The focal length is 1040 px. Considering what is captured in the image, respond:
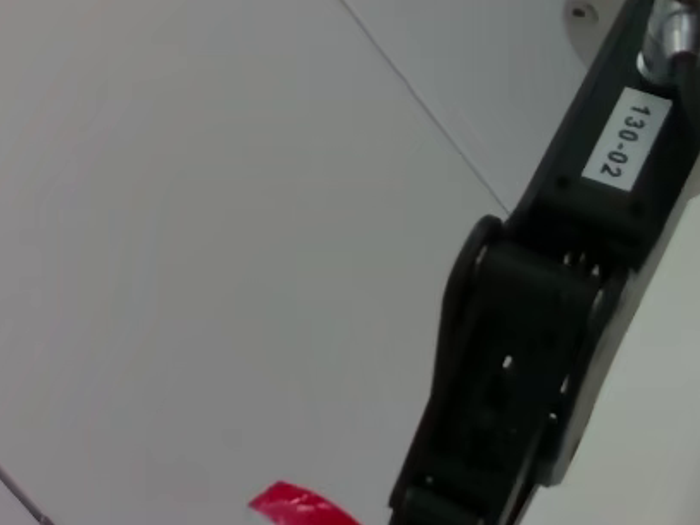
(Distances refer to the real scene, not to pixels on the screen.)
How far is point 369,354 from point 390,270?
53 mm

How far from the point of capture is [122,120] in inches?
19.24

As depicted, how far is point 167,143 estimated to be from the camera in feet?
1.640

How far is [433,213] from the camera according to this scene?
1.943ft

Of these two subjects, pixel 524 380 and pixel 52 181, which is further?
pixel 52 181

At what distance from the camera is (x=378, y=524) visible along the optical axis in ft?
1.613

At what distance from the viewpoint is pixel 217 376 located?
46.9 centimetres

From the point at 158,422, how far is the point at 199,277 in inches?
2.96

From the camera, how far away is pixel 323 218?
542 mm

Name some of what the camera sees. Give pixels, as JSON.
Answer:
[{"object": "red strip", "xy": [306, 513]}]

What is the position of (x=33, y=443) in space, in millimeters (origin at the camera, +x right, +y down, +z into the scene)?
(-125, 72, 406)

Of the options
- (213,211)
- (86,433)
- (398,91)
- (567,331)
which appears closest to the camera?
(567,331)

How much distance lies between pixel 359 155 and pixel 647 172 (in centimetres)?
36.5

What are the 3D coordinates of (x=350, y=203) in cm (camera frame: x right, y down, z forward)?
(0.0, -3.2, 55.8)

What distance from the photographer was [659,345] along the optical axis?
1.860 ft

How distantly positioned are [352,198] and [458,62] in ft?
0.466

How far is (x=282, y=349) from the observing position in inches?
19.55

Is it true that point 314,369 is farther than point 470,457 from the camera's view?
Yes
